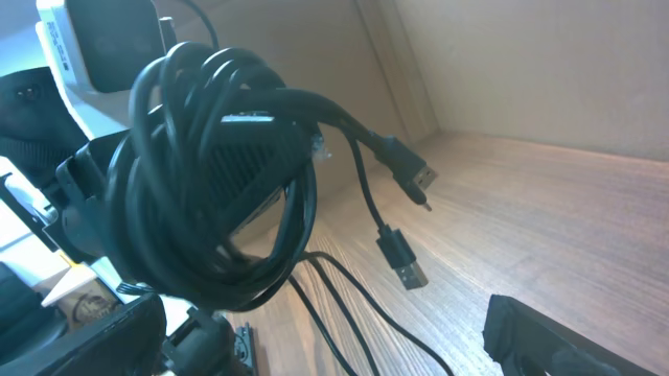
<question>Which side of the fingers is the plug at (405, 175) on, and how far over (cm)? Roughly is fine.</question>
<answer>3 cm right.</answer>
<question>tcp to the plug at (405, 175) along the approach axis, how far
In cm, please. Roughly is fine.</question>
<answer>7 cm.</answer>
